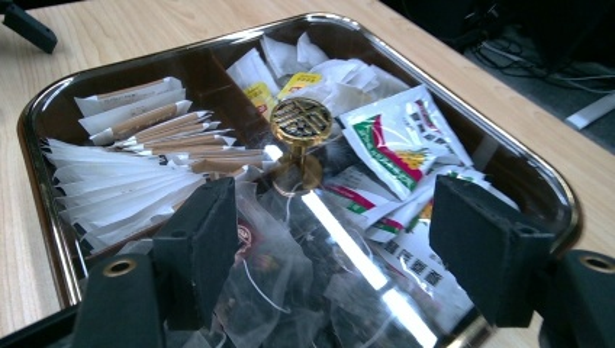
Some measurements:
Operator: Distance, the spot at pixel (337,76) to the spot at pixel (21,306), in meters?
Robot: 0.247 meters
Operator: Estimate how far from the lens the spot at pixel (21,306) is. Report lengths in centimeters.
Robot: 17.7 centimeters
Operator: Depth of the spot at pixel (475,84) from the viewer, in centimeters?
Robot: 34.7 centimeters
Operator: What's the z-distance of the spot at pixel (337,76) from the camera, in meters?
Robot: 0.244 meters
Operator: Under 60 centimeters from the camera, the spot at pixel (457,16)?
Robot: No
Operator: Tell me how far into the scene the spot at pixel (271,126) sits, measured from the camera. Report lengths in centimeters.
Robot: 16.5 centimeters
